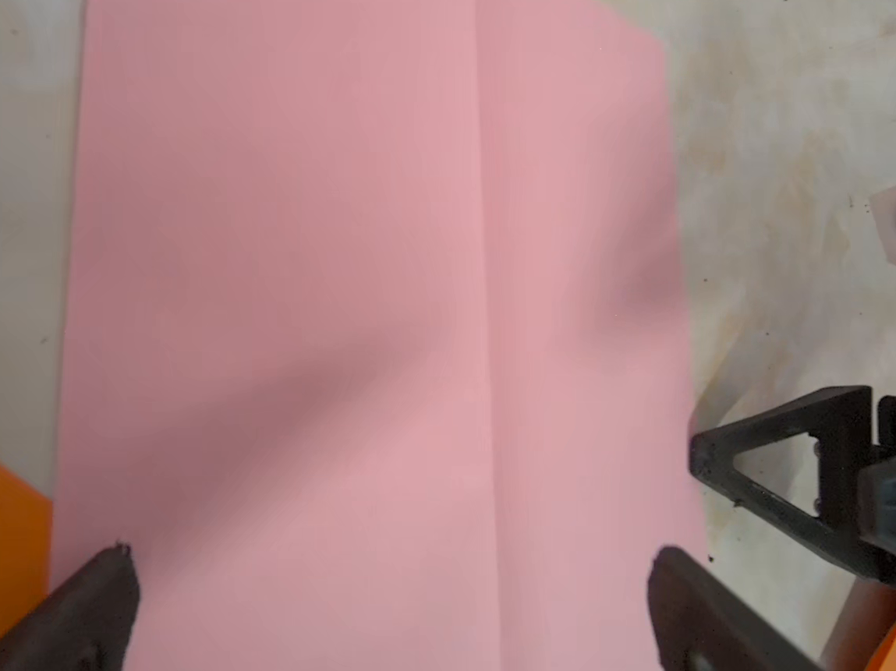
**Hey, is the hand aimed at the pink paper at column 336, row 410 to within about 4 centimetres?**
Yes.

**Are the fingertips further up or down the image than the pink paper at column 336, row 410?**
Down.

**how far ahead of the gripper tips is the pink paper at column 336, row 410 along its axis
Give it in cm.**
4

